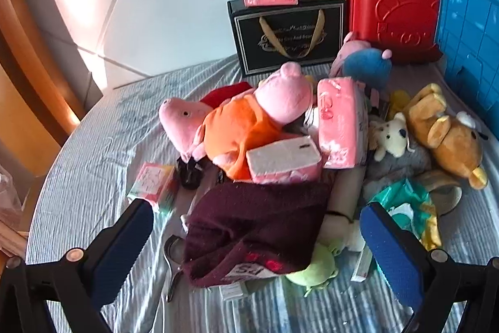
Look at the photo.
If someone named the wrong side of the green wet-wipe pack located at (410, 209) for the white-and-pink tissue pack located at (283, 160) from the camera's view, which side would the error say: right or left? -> Right.
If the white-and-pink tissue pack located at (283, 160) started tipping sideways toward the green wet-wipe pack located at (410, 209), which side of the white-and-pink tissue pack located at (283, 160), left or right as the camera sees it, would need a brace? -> Right.
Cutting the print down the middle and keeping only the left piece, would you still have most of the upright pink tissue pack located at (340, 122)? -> No.
